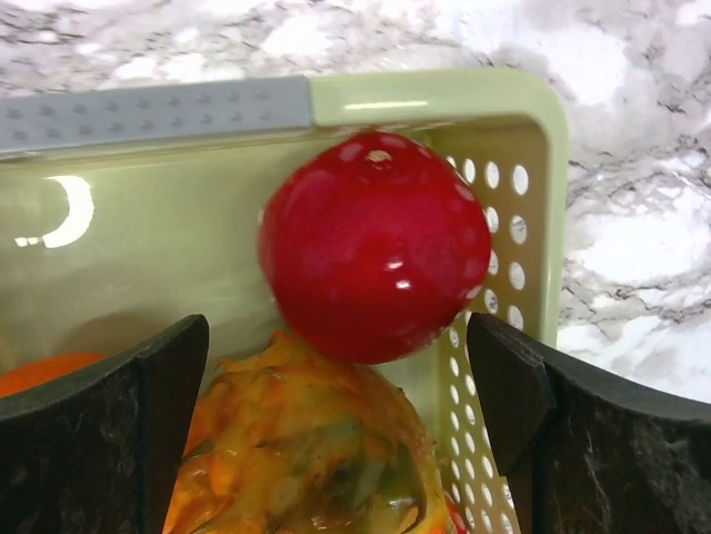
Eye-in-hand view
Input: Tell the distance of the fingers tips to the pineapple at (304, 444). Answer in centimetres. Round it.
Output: Estimated at 4 cm.
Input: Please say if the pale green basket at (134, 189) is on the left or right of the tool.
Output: Looks like left.
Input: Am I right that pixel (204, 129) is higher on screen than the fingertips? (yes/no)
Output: Yes.
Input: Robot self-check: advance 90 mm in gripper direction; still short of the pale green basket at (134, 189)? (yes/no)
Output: no
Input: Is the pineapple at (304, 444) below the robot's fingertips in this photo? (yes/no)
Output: Yes.
